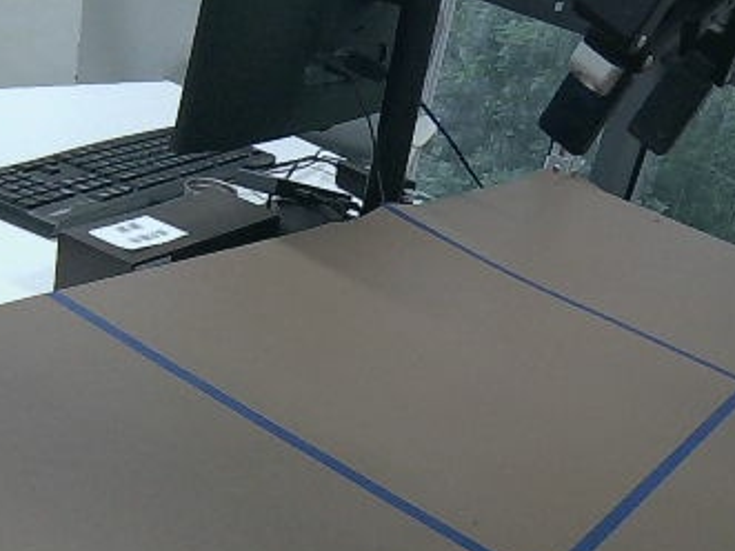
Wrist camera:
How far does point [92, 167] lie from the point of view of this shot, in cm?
Approximately 122.0 cm.
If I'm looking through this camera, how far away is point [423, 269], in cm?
Approximately 92.6 cm.
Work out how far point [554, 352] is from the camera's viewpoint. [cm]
Approximately 82.5 cm.
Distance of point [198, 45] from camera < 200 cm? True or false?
True.
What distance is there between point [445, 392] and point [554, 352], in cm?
Approximately 14.3 cm.
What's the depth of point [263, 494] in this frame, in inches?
Approximately 22.3 in.
